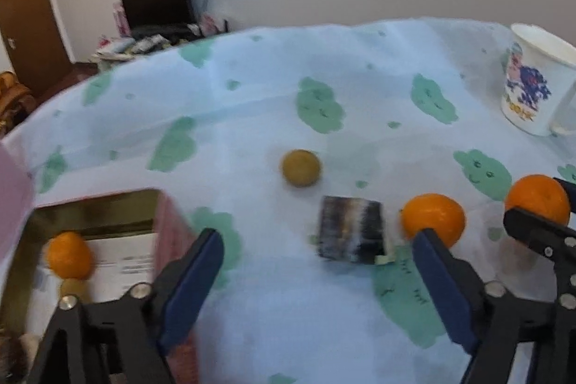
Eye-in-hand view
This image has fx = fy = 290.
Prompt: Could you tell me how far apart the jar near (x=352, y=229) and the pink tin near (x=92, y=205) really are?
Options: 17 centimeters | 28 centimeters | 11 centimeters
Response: 17 centimeters

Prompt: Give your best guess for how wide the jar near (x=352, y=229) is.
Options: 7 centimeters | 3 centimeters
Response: 3 centimeters

